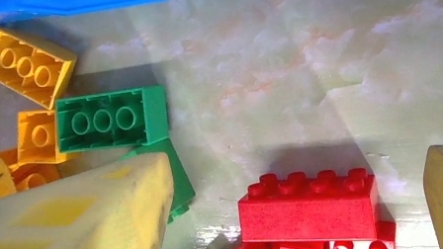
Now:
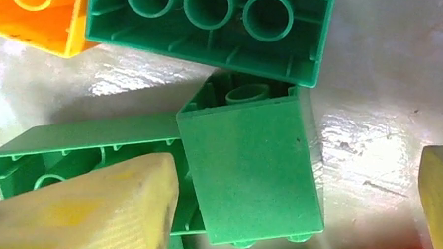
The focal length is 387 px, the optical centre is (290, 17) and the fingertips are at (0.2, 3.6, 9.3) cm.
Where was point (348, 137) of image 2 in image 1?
[203, 173]
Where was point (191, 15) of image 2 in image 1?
[97, 127]
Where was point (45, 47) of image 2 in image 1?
[49, 161]
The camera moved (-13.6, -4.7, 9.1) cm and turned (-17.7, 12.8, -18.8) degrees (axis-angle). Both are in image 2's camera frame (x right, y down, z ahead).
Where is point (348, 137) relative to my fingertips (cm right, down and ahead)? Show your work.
In image 1: (203, 173)
Lens distortion: small
With the camera's turn undone = (203, 173) rotated by (17.7, -12.8, 18.8) degrees = (87, 4)
Shift in x = 87 - 348 = -261 px
Pixels from centre = 87 - 290 = -203 px
Depth = (focal length * move right - pixels from centre * move ahead) / shift = (387 * (-13.6) - (-203) * 9.1) / (-261) = (-5263.2 - (-1847.3)) / (-261) = -3415.9 / (-261) = 13.1 cm
Right of the camera = (x - centre x) * depth / focal length = (348 - 290) * 13.1 / 387 = 2.0 cm
Down from the camera = (y - centre y) * depth / focal length = (137 - 17) * 13.1 / 387 = 4.1 cm
From the fingertips = (right, down, depth) - fingertips = (2.0, 4.1, 13.1) - (0.2, 3.6, 9.3) = (1.8, 0.5, 3.8) cm
Would closing now pinch that exact spot? no
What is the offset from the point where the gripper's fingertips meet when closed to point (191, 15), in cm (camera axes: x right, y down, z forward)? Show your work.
In image 1: (97, 127)
Lens distortion: small
With the camera's turn undone = (97, 127) rotated by (17.7, -12.8, 18.8) degrees = (-31, -79)
Shift in x = -31 - 191 = -222 px
Pixels from centre = -31 - 290 = -321 px
Depth = (focal length * move right - pixels from centre * move ahead) / shift = (387 * (-13.6) - (-321) * 9.1) / (-222) = (-5263.2 - (-2921.1)) / (-222) = -2342.1 / (-222) = 10.5 cm
Right of the camera = (x - centre x) * depth / focal length = (191 - 290) * 10.5 / 387 = -2.7 cm
Down from the camera = (y - centre y) * depth / focal length = (15 - 17) * 10.5 / 387 = -0.1 cm
From the fingertips = (right, down, depth) - fingertips = (-2.7, -0.1, 10.5) - (0.2, 3.6, 9.3) = (-2.9, -3.7, 1.2) cm
Would closing now pinch that exact spot? no
